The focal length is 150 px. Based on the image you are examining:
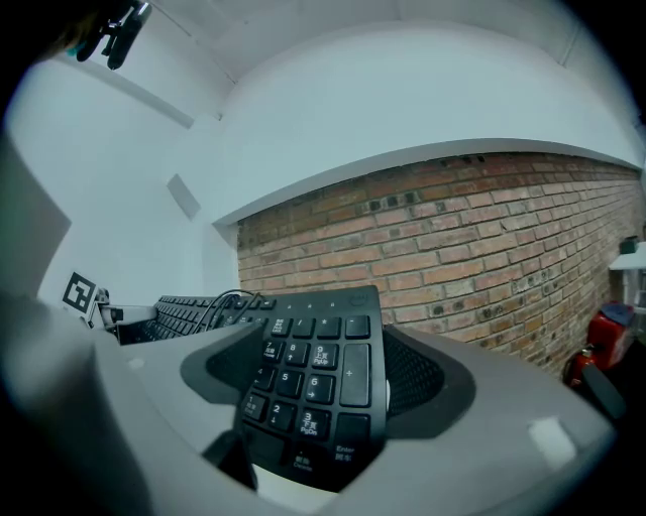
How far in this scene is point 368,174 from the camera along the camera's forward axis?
1.822ft

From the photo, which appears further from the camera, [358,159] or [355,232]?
[355,232]

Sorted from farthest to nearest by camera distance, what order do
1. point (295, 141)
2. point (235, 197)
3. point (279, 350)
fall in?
point (235, 197) > point (295, 141) > point (279, 350)

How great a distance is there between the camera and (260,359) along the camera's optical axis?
80 mm

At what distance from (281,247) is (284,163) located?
0.35 m

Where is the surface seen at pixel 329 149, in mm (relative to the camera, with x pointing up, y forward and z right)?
(351, 457, 20)

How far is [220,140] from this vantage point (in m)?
0.68

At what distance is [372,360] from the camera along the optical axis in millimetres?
71

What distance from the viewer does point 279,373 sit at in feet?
0.24

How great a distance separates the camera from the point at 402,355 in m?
0.06

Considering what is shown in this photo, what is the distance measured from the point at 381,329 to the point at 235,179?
779 mm

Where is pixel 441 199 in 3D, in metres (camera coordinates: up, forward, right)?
(0.198, 0.454, 0.424)

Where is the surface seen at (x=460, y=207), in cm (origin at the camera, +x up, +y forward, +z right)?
(16.8, 42.7, 49.0)

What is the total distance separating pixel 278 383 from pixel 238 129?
103.6cm

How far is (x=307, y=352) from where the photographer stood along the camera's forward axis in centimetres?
8.2

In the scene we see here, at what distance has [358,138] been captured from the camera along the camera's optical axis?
424mm

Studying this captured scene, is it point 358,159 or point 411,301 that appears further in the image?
point 411,301

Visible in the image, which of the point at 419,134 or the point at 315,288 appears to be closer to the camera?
the point at 419,134

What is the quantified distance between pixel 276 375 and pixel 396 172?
2.176 ft

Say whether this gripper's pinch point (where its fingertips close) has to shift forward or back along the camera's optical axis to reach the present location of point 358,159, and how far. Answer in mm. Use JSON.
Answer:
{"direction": "forward", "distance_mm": 318}

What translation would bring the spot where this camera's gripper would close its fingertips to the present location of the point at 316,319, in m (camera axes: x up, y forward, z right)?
(0.009, -0.009, 0.002)

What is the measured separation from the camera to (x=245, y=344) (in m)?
0.07

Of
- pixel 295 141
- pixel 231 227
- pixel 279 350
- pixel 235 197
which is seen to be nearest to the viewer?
pixel 279 350

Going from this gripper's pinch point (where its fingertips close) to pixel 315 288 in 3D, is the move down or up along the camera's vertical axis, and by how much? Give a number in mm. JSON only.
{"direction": "down", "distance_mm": 84}

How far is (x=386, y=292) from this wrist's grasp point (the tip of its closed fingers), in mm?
459

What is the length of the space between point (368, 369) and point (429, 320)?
526mm

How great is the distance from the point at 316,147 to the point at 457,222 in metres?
0.56
